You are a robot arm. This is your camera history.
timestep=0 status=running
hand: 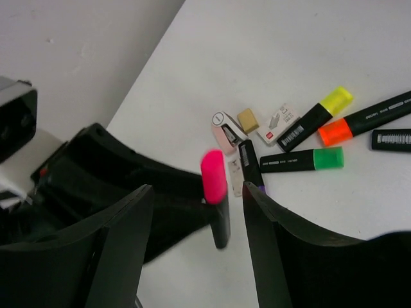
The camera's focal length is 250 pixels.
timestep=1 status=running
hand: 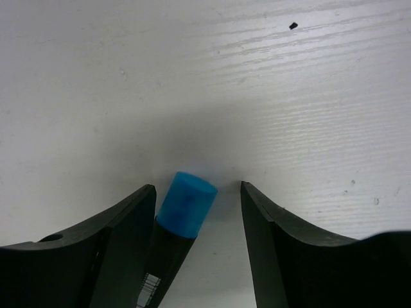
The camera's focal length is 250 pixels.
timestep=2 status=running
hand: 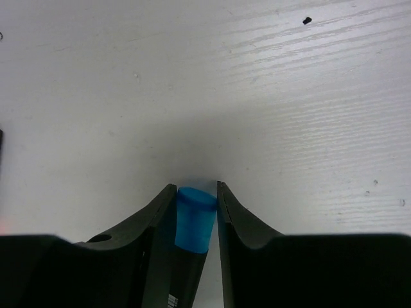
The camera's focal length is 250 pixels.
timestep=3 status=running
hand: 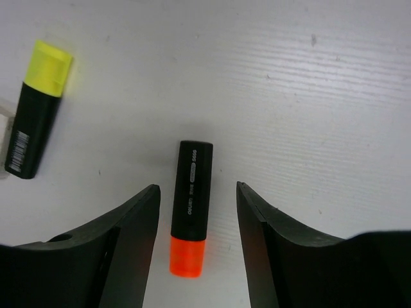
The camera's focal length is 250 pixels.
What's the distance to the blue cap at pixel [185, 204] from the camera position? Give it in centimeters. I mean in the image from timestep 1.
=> 14.4
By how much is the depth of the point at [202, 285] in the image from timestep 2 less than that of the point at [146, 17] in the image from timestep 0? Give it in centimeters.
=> 42.1
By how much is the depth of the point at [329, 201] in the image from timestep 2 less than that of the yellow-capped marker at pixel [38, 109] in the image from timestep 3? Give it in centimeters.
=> 3.7
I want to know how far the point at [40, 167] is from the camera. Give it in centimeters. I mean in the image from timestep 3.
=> 20.6
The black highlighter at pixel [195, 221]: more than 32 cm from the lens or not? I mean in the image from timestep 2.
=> no
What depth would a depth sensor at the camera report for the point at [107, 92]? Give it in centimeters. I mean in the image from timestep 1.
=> 14.7
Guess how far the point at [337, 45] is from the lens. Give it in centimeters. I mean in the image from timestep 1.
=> 13.0
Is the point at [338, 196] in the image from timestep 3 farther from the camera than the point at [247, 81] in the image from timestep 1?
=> yes
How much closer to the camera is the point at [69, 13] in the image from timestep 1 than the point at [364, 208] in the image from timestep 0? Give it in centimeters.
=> 14.4
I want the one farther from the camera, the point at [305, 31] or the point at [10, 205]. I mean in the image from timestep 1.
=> point at [10, 205]
